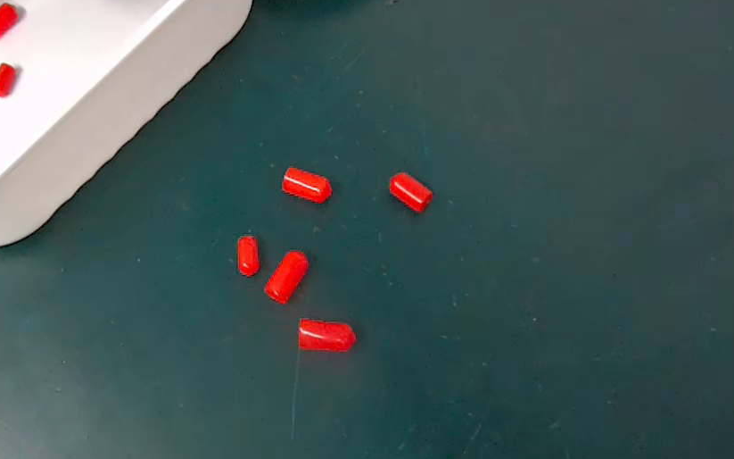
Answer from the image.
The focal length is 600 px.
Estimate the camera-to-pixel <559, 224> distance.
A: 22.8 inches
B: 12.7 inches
B
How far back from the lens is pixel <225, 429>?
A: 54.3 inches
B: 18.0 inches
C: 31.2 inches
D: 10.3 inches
D
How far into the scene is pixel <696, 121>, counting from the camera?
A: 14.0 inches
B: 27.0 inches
A
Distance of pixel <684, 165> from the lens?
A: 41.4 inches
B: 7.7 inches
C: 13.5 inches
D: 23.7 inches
C
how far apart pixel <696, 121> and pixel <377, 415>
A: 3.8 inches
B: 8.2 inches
B
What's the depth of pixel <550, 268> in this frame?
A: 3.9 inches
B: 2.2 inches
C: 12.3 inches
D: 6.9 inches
C
